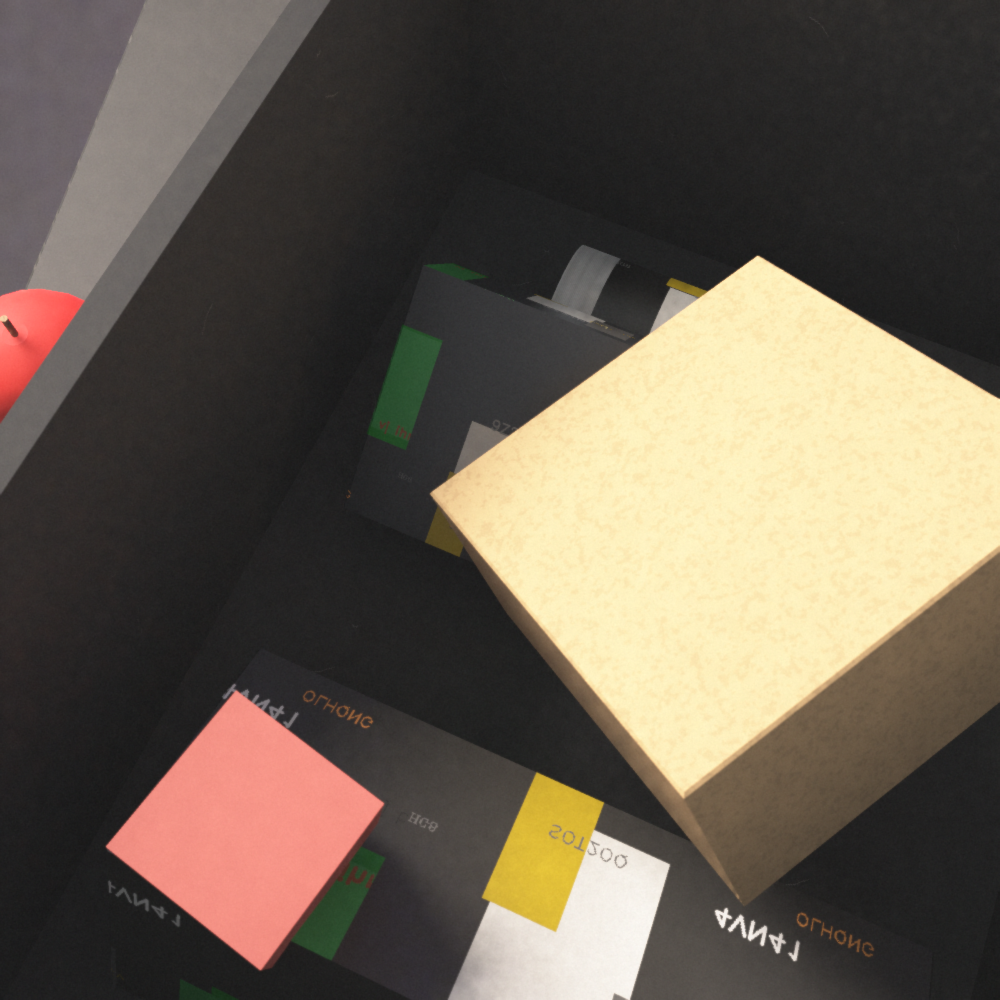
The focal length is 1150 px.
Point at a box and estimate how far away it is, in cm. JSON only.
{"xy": [756, 562], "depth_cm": 26.0}
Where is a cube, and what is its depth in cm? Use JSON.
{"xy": [248, 830], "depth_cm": 25.0}
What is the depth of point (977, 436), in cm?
26.0
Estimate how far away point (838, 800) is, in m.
0.268
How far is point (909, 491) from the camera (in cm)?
25.7
